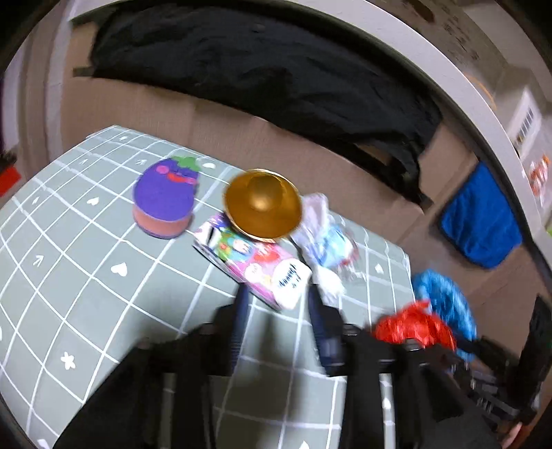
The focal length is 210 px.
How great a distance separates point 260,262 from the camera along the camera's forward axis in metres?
0.19

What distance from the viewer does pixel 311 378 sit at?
15.2 centimetres

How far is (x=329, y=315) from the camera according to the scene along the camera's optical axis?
0.09m

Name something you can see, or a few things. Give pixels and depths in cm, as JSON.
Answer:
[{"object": "pink tissue pack", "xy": [255, 263], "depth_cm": 19.0}]

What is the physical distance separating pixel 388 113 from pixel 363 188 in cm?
13.2

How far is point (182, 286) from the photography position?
0.17 m

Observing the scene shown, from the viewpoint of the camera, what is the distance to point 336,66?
205mm

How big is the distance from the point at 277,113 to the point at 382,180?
0.648 ft

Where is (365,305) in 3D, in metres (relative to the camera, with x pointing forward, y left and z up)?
(0.234, -0.108, -0.089)

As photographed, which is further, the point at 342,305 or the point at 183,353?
the point at 342,305

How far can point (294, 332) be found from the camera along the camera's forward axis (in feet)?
0.59

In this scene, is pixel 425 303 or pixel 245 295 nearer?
pixel 245 295

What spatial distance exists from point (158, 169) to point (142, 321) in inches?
6.12

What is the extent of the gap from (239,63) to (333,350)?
1.020 ft

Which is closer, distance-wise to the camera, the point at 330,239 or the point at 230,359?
the point at 230,359

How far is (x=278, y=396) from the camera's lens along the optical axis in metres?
0.13

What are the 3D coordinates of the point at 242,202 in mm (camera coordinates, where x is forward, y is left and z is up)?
(203, 33, 30)

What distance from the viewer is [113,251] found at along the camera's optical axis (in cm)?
15.4
